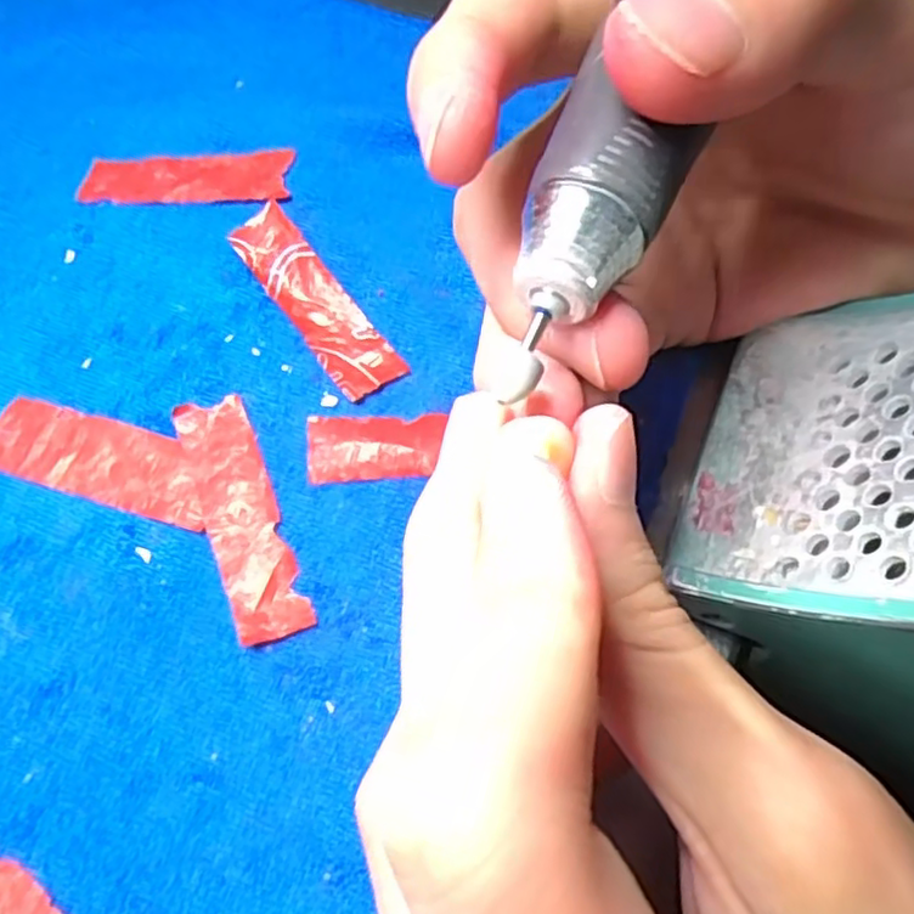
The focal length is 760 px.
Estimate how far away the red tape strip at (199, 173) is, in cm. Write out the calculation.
Opposite edges: (82, 183), (285, 174)
True size ≈ 5.6 cm
Size in the image = √((285 − 82)² + (183 − 174)²) = 203 px
Depth = focal length × true size ÷ size in the image = 760 × 5.6 ÷ 203 = 21.0 cm
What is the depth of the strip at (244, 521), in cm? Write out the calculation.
Opposite edges: (209, 408), (281, 640)
True size ≈ 5.3 cm
Size in the image = √((281 − 209)² + (640 − 408)²) = 243 px
Depth = focal length × true size ÷ size in the image = 760 × 5.3 ÷ 243 = 16.6 cm
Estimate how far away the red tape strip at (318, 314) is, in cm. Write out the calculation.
Opposite edges: (247, 220), (381, 388)
True size ≈ 5.3 cm
Size in the image = √((381 − 247)² + (388 − 220)²) = 215 px
Depth = focal length × true size ÷ size in the image = 760 × 5.3 ÷ 215 = 18.7 cm
